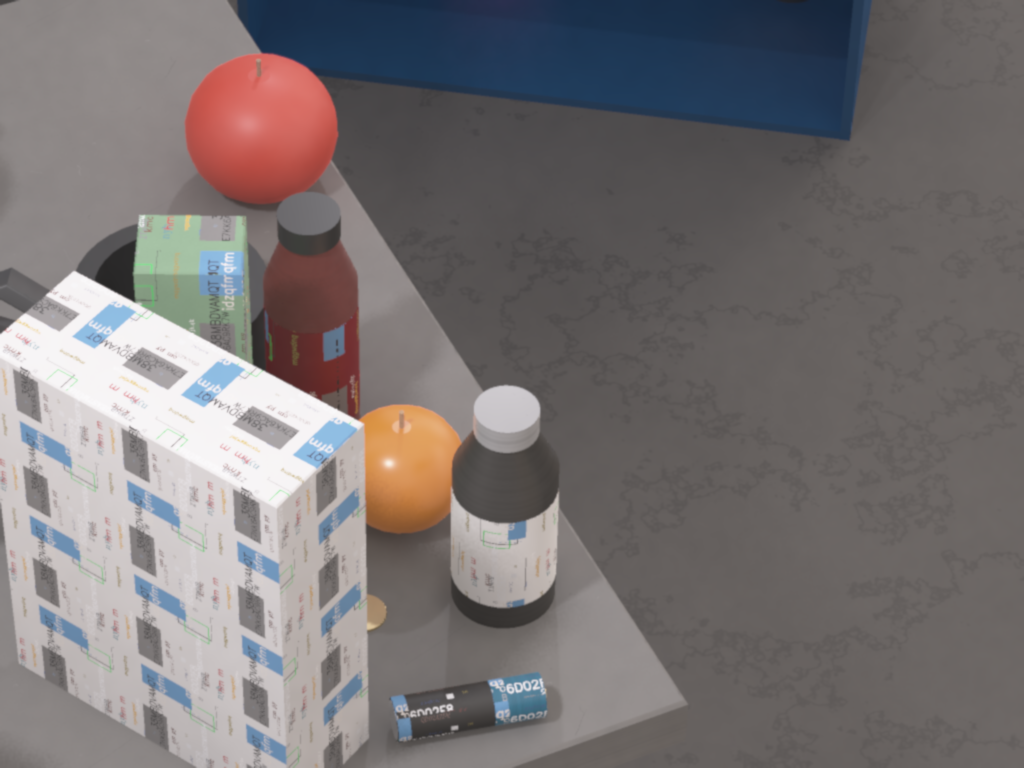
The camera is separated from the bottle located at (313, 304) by 6 ft.
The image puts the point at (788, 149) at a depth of 11 ft.
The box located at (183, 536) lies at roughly 5 ft from the camera.
